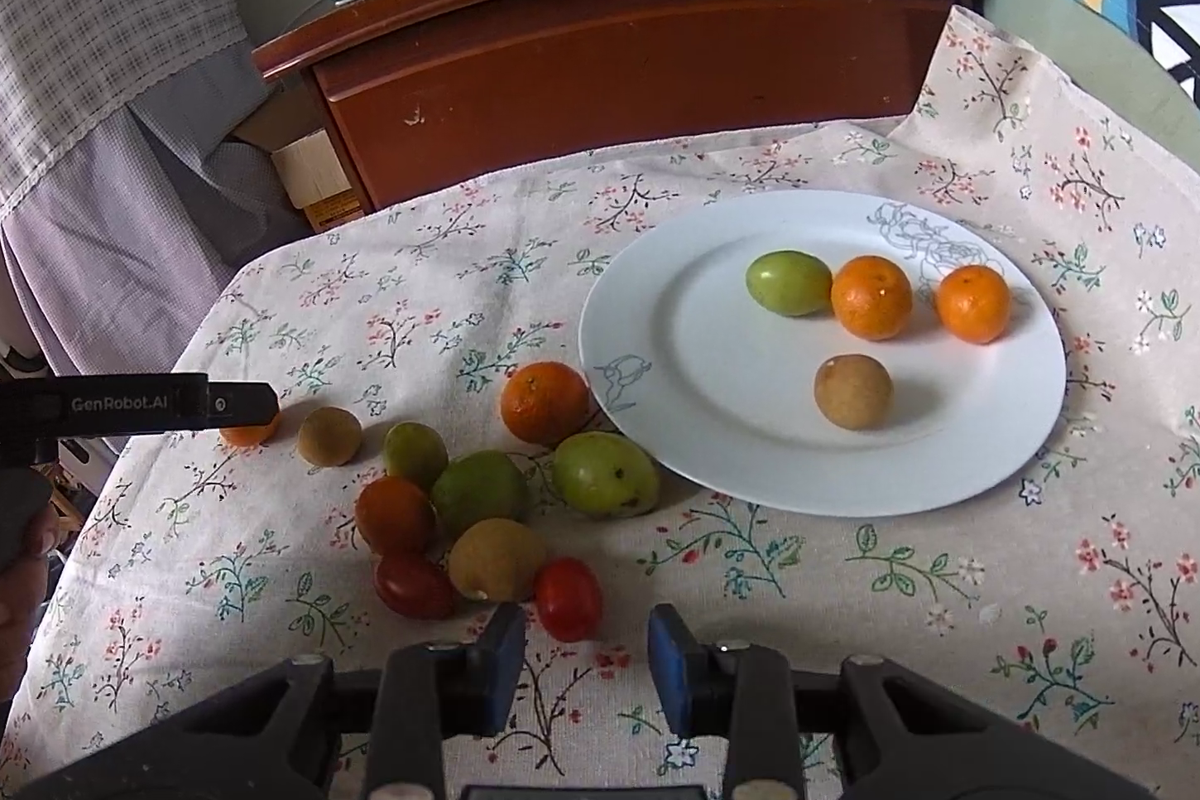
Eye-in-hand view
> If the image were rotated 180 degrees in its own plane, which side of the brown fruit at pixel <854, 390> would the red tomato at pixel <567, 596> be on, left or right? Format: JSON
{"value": "right"}
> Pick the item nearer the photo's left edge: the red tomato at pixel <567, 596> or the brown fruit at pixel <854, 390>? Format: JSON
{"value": "the red tomato"}
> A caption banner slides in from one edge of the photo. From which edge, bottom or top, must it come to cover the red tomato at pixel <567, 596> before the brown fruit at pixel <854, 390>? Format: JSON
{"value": "bottom"}
